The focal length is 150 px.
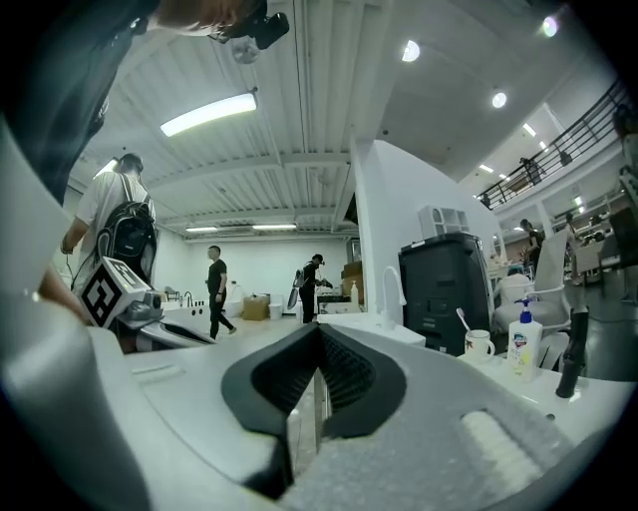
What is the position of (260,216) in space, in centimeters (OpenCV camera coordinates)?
(-142.1, -86.3, 347.6)

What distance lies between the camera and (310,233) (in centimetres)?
429.1

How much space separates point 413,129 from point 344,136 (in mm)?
4032

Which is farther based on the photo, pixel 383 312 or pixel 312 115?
pixel 312 115

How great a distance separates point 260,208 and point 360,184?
2.759 metres

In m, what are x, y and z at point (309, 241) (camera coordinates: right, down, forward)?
(-0.290, -0.316, 4.450)

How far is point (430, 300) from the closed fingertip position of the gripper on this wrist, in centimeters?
114.7

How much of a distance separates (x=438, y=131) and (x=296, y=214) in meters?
5.350

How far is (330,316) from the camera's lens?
3.727ft

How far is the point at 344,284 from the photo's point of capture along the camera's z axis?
7.929 ft

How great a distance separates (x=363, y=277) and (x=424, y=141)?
537.1 cm

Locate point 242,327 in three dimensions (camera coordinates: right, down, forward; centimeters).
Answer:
(-173.1, 172.4, 299.2)

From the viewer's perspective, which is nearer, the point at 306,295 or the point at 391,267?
the point at 391,267

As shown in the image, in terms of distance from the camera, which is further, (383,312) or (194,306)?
(194,306)

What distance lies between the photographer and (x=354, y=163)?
159.3cm

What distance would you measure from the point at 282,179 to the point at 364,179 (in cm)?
166.3

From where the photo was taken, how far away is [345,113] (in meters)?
1.327

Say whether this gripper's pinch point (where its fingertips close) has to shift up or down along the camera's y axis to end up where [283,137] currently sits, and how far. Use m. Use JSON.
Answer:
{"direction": "up", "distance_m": 1.509}

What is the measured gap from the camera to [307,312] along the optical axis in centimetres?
241.9

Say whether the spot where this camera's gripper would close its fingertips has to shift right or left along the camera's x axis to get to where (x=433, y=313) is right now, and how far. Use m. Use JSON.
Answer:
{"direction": "right", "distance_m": 0.790}

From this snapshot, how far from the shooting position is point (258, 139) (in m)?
1.617

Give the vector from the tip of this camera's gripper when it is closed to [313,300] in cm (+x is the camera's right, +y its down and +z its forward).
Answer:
(-8.9, 76.4, 232.5)

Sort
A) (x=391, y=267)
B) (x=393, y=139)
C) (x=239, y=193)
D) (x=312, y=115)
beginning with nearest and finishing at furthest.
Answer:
(x=391, y=267), (x=312, y=115), (x=239, y=193), (x=393, y=139)

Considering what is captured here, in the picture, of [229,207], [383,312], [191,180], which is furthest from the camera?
[229,207]

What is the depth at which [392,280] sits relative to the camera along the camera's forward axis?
3.735ft

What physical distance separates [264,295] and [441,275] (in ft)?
13.714

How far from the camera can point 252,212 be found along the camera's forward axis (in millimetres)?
3477
